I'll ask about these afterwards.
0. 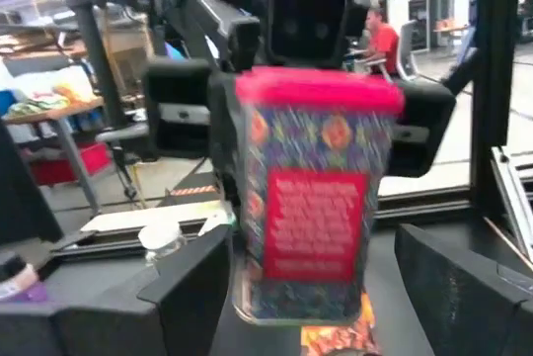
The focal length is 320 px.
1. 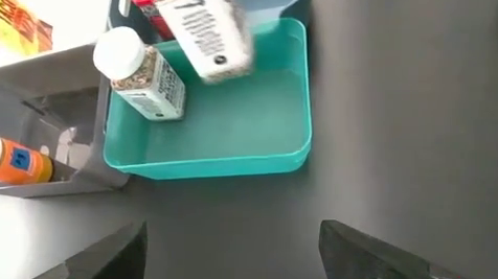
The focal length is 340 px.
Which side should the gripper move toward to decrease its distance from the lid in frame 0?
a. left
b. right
a
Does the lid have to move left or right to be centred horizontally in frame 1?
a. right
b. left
a
